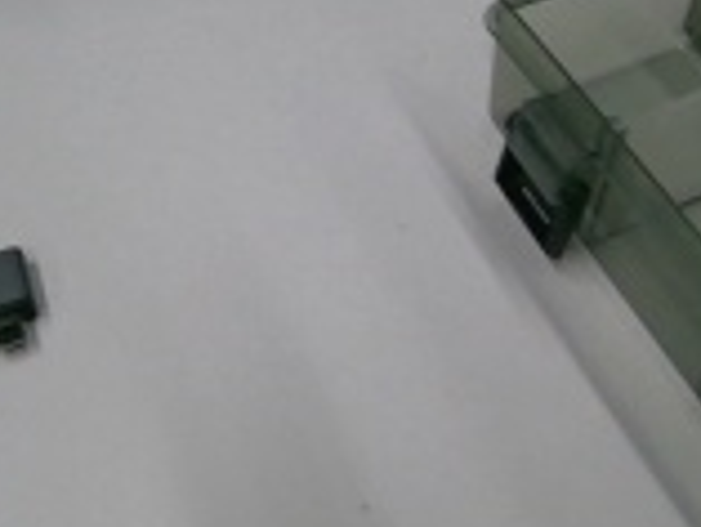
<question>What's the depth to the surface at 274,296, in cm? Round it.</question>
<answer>23 centimetres.</answer>
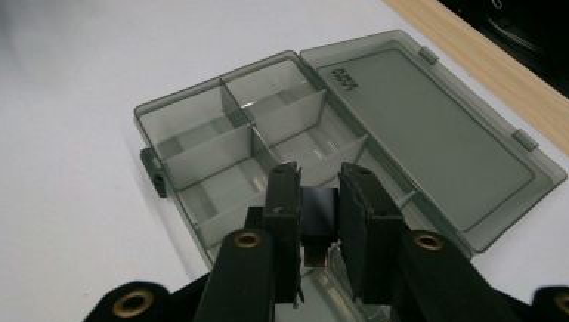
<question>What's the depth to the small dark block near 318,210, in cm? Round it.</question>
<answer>9 centimetres.</answer>
